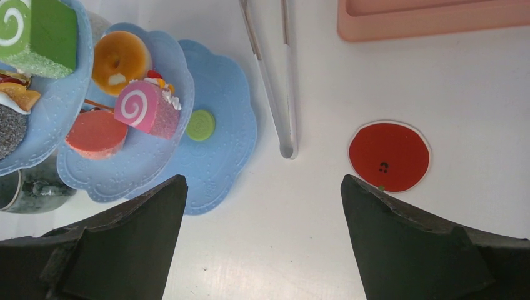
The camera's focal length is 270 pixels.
how far is the pink swirl roll away from the gripper tips
A) 6.4 inches B) 3.5 inches
A) 6.4 inches
hmm, the grey-green mug... left of my hand or right?
A) right B) left
B) left
Give me the depth of the grey-green mug.
A) 9.1 inches B) 15.0 inches C) 5.6 inches
B) 15.0 inches
